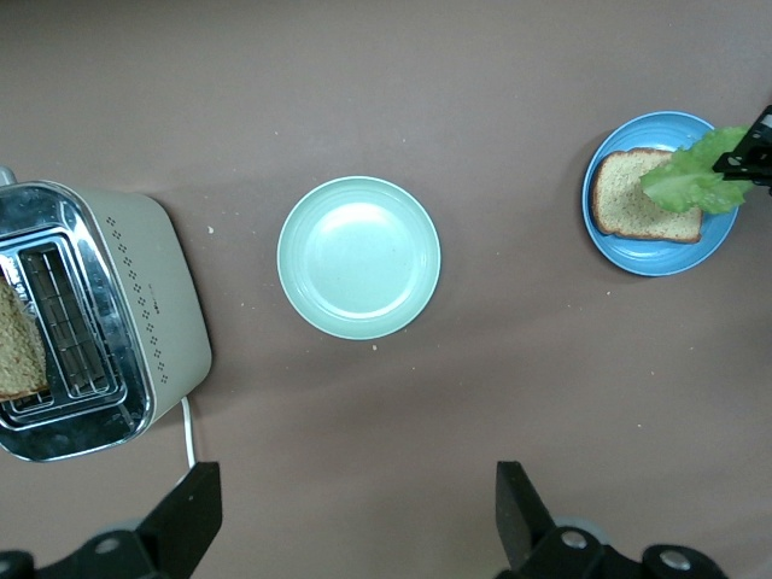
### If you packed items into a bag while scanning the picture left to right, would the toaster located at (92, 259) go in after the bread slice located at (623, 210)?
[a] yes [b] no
b

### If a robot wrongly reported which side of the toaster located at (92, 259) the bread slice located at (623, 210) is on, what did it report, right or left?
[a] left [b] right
a

